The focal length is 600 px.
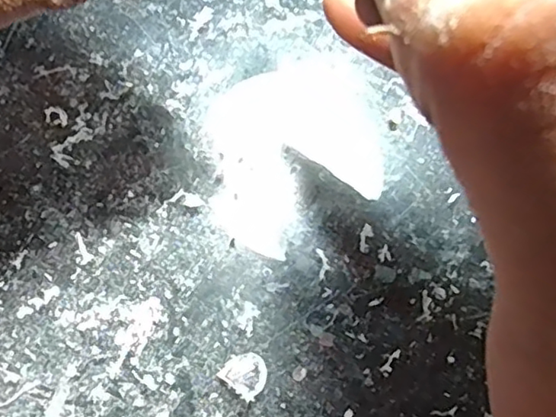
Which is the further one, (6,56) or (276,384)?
(6,56)

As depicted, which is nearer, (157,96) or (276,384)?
(276,384)

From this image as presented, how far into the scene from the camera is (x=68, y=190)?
180 mm

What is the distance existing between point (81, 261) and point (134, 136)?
0.04 meters

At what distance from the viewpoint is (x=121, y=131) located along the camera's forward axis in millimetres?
187

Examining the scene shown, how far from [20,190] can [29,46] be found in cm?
4.8

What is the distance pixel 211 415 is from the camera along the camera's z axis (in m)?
0.16

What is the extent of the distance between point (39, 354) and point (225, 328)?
0.176 ft

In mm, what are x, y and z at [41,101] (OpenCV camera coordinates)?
(-74, -33, 187)

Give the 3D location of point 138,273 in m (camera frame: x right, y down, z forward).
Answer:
(-0.041, 0.019, 0.174)

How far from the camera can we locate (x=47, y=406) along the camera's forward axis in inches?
6.38

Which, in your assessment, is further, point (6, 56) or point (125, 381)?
point (6, 56)

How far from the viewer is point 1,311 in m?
0.17

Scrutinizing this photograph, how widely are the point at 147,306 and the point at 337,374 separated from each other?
0.191ft

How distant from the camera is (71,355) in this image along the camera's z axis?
0.546 ft

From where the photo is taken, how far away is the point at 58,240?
176mm

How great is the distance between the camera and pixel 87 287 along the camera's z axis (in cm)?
17.2

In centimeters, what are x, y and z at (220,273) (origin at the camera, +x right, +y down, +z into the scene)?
(-1.7, 1.9, 17.6)

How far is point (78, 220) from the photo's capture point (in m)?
0.18

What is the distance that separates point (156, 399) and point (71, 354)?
0.091ft

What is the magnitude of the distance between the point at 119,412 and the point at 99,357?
0.02 metres
